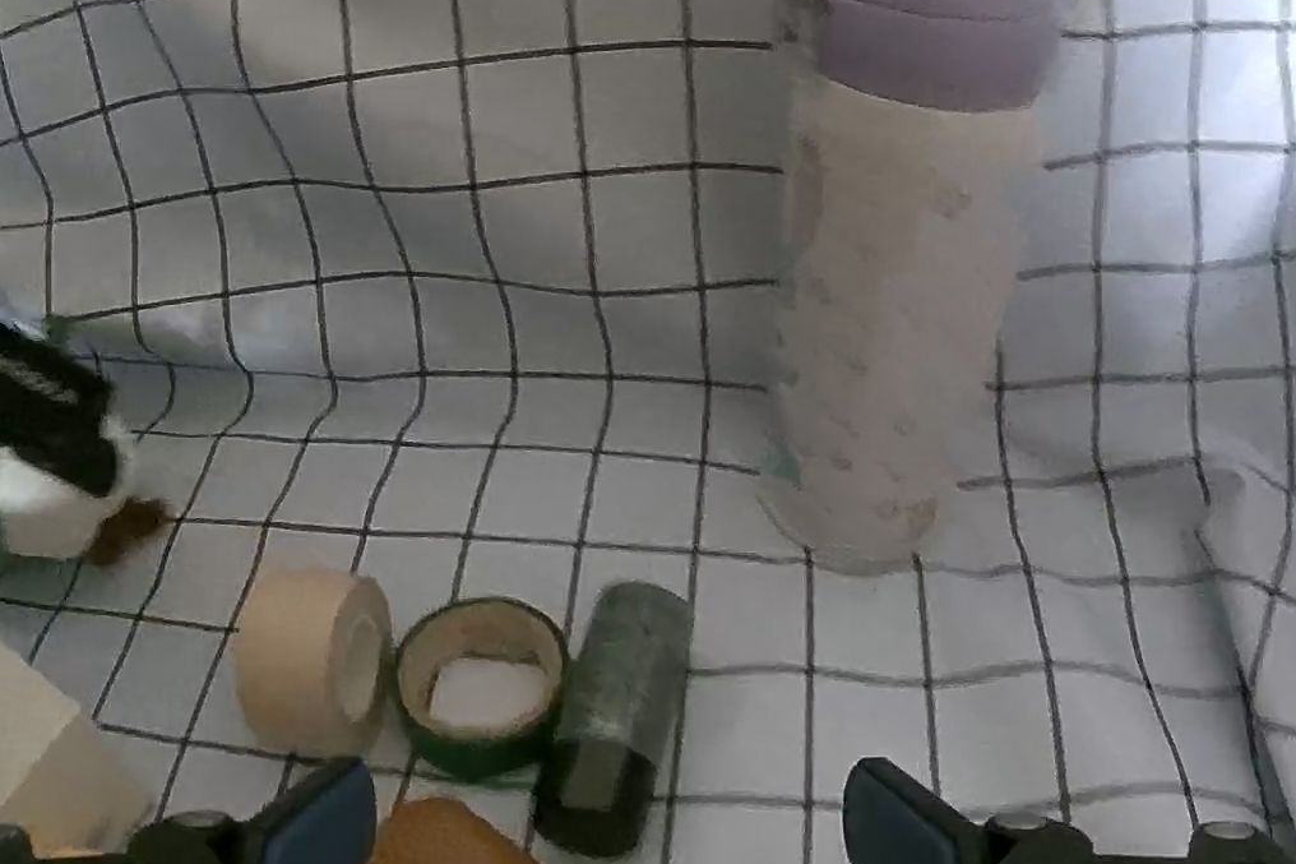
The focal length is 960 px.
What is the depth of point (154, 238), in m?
0.299
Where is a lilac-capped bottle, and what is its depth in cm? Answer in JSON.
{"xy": [899, 236], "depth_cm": 20.0}
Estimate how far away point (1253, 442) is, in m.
0.248
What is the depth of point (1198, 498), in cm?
25.5
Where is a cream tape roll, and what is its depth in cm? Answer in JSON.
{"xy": [319, 657], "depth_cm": 21.9}
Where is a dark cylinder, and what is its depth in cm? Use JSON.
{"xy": [619, 721], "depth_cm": 22.6}
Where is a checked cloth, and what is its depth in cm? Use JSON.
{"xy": [466, 211], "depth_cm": 28.6}
